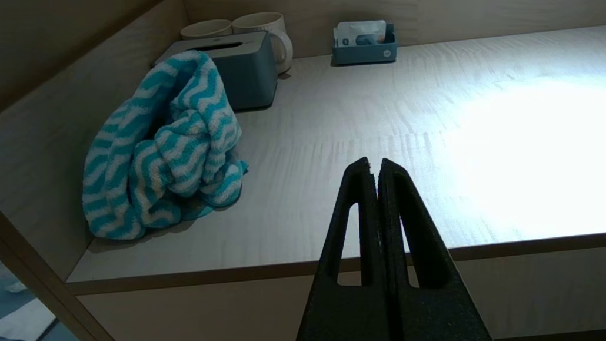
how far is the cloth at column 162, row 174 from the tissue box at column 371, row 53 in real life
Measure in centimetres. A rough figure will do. 45 cm
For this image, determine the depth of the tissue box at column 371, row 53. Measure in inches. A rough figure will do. 27 in
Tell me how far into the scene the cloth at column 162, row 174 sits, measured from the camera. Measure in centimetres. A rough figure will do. 37 cm
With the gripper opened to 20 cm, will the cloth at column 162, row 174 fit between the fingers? yes
